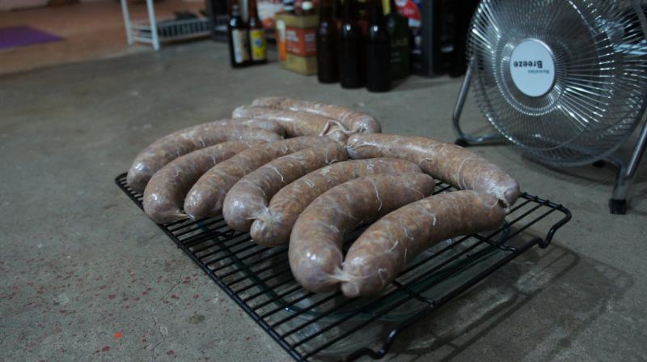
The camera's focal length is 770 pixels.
Operator: What would a ruler say the cardboard box at 298,42 is, lengthwise? I need it in feet. Answer in JSON.
Robot: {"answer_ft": 0.5}
Operator: Width across the fan motor housing at 533,67, please. I need it in feet. Answer in JSON.
Robot: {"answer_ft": 0.3}
Operator: Looking at this photo, what's the depth of the fan stand leg at 457,115? I need it in feet. Answer in JSON.
Robot: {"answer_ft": 4.6}
Operator: How far away does the fan motor housing at 533,67 sit from the point where this was shot? I need it in feet. Answer in JSON.
Robot: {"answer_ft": 3.9}
Operator: Judging by the image, how wide do you think the cardboard box at 298,42 is? I need it in feet. Answer in JSON.
Robot: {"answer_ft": 0.3}
Operator: What's the 3D distance the fan motor housing at 533,67 to the cardboard box at 298,42? I need it in feet. Answer in JSON.
Robot: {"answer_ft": 2.9}
